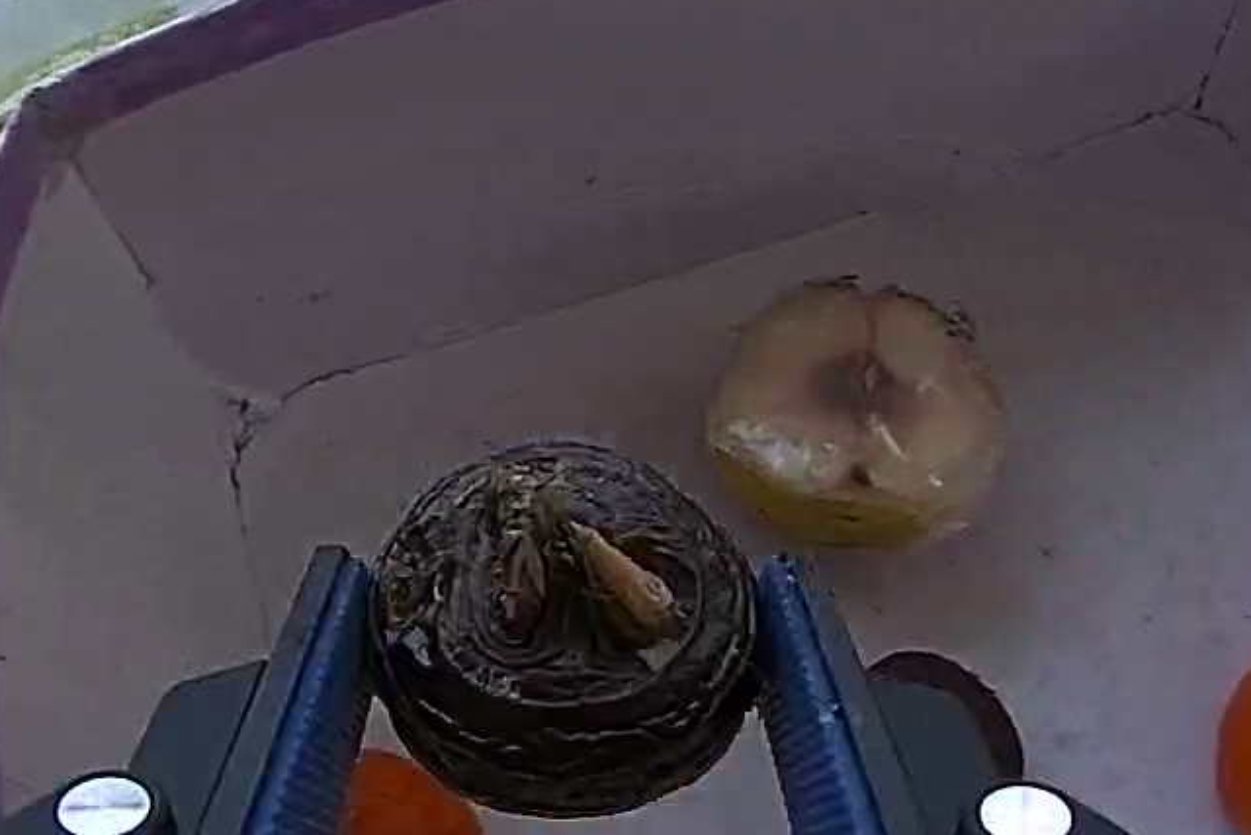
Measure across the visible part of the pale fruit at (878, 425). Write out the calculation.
Actual size ≈ 6.0 cm
Edge pixels: (728, 365), (996, 472)
Apparent size = √((996 − 728)² + (472 − 365)²) = 289 px
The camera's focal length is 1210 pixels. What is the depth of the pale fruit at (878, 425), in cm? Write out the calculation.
Depth = focal length × actual size ÷ apparent size = 1210 × 6.0 ÷ 289 = 25.1 cm
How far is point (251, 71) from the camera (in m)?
0.213
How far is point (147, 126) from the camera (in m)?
0.212
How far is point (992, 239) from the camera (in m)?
0.299
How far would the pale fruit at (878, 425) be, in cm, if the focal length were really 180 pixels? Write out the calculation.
Depth = focal length × actual size ÷ apparent size = 180 × 6.0 ÷ 289 = 3.7 cm
